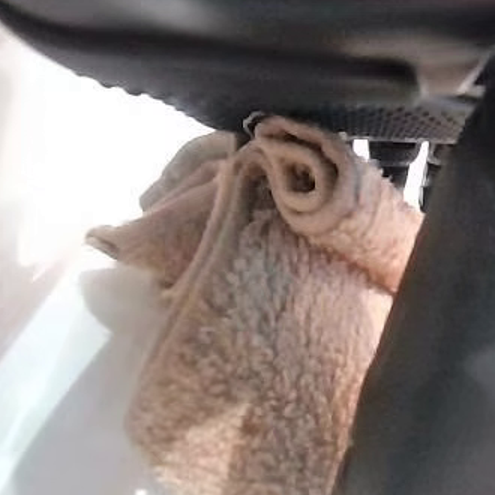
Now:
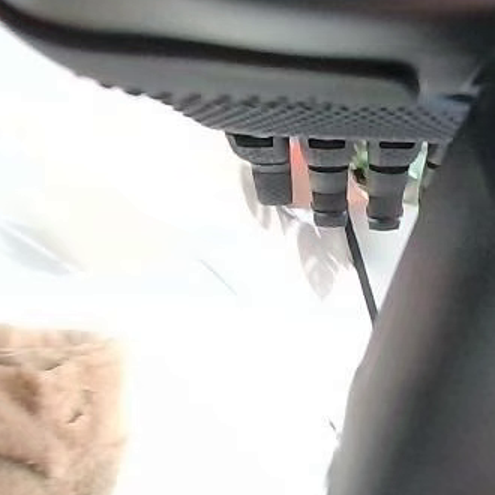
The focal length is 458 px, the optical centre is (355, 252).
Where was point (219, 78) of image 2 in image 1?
on the gripper
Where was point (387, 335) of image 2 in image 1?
on the gripper
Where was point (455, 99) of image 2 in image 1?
on the gripper
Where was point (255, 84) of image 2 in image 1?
on the gripper
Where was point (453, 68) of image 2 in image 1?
on the gripper
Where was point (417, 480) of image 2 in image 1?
on the gripper
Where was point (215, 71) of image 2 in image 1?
on the gripper
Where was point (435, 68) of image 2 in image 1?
on the gripper
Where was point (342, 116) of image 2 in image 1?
on the gripper
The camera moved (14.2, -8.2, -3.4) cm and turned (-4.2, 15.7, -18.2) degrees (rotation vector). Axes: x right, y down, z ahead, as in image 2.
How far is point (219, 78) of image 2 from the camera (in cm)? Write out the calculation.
In image 1: it moves with the camera, so can't triangulate
Estimated depth ≈ 6.0 cm
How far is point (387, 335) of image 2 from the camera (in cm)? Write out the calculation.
In image 1: it moves with the camera, so can't triangulate
Estimated depth ≈ 6.6 cm
